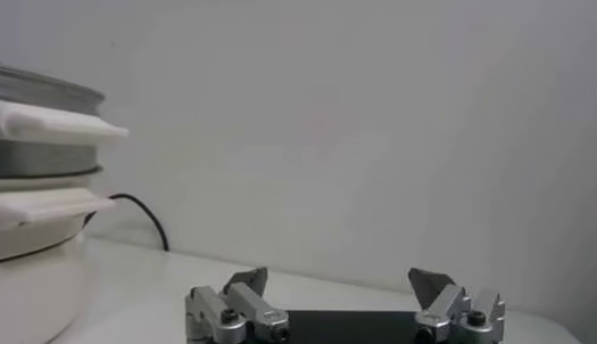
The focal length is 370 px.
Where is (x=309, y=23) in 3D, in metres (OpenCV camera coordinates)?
(0.018, -0.217, 0.553)

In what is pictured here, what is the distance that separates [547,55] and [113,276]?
0.645m

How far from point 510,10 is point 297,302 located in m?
0.477

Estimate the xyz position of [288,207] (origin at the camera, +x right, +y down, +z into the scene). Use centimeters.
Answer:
(-1.5, 5.6, 57.5)

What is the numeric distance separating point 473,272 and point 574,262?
13.6 centimetres

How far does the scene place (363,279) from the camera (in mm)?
555

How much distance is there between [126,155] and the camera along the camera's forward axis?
636 millimetres

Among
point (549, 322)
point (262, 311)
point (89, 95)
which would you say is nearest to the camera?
point (262, 311)

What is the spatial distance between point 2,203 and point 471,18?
0.542 m

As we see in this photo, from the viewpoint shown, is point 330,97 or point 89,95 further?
point 330,97

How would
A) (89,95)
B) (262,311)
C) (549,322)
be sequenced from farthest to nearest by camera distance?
(549,322) > (89,95) > (262,311)

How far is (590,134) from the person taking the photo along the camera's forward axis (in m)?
0.472

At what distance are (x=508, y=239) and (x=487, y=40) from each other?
0.277 metres

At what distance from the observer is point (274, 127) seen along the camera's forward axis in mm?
574

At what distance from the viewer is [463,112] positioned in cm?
50.8

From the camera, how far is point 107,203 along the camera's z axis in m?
0.314

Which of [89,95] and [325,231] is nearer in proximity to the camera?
[89,95]

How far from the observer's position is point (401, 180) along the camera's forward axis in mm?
533

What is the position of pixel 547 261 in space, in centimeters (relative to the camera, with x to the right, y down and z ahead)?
(35.1, 12.5, 49.4)

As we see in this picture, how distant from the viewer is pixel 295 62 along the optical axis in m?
0.561

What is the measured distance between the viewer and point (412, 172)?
1.737 ft

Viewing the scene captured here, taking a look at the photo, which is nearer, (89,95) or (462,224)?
(89,95)

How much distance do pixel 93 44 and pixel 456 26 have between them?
56.8 cm
